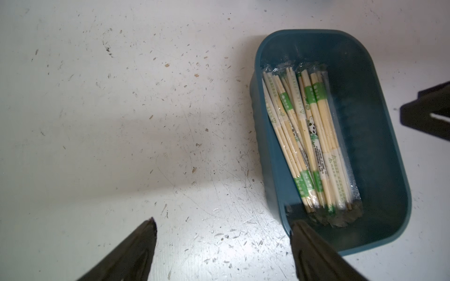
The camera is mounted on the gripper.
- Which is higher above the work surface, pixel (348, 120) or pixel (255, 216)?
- Pixel (348, 120).
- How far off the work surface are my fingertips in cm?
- Roughly 12.0 centimetres.
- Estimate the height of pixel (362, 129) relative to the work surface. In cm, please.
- Roughly 3.5 centimetres.
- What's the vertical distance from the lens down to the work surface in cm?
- Roughly 22.1 centimetres.
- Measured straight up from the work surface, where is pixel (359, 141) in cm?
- Roughly 2.7 centimetres.
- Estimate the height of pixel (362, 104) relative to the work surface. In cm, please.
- Roughly 4.3 centimetres.
